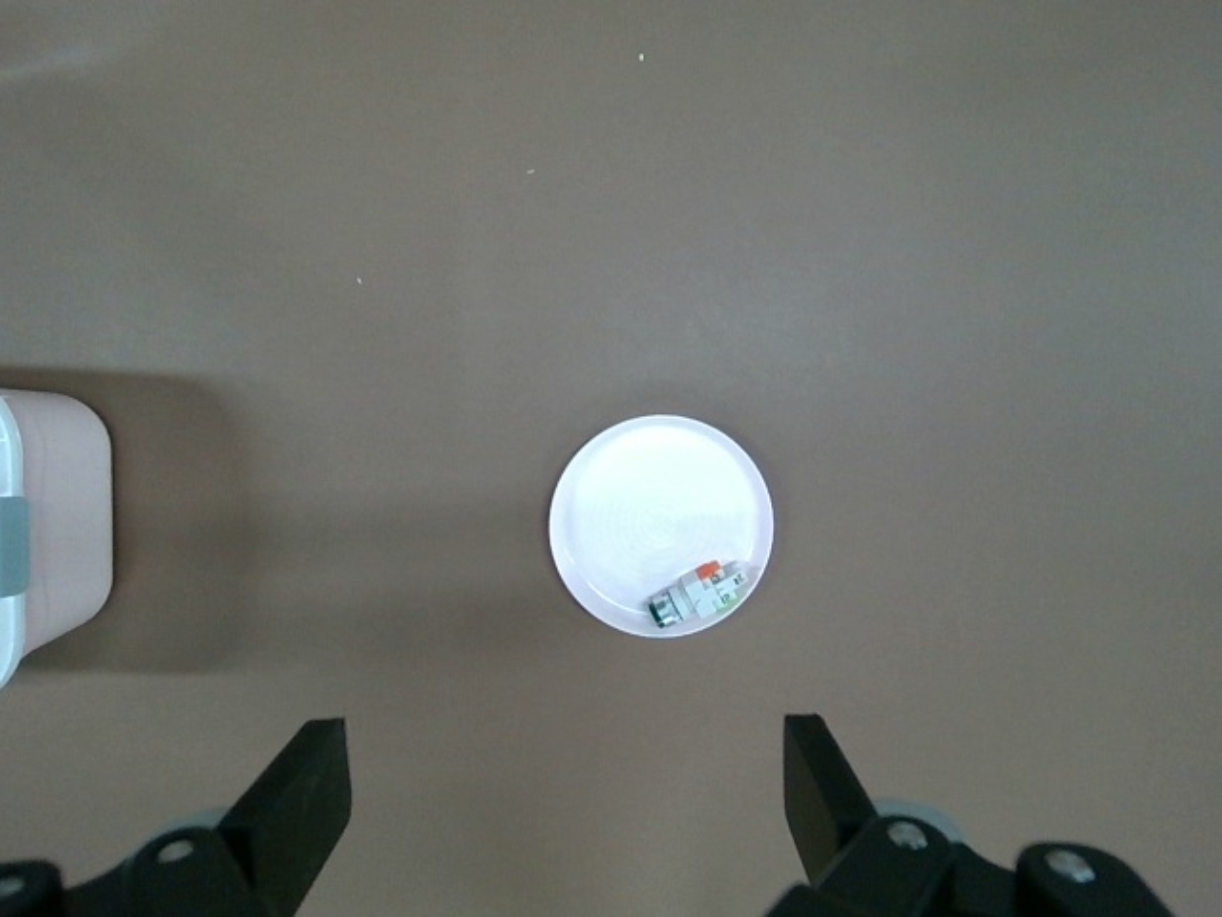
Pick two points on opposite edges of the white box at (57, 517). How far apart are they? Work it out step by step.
Physical span ≈ 18.9 cm
Edge pixels: (57, 394), (57, 637)
Span in pixels = 637 - 394 = 243 px
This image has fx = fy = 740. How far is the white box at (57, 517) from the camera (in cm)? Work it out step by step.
Distance = focal length * physical span / span in pixels = 740 * 18.9 / 243 = 57.6 cm
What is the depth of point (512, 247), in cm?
61.3
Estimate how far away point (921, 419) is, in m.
0.62
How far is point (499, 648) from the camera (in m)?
0.64
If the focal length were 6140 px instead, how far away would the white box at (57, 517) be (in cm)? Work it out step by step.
Distance = focal length * physical span / span in pixels = 6140 * 18.9 / 243 = 477.6 cm
